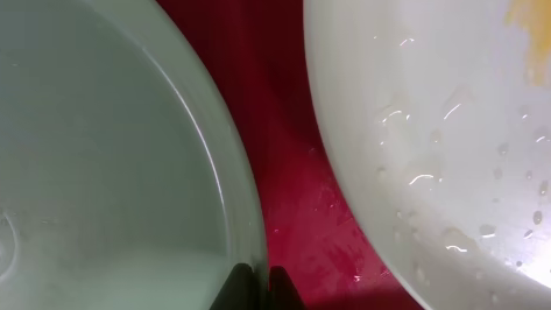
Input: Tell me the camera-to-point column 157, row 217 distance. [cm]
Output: around 10.8 cm
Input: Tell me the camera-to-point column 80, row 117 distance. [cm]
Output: around 10.2 cm
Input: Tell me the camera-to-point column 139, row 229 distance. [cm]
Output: around 10.9 cm
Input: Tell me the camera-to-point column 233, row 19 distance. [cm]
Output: around 9.7 cm
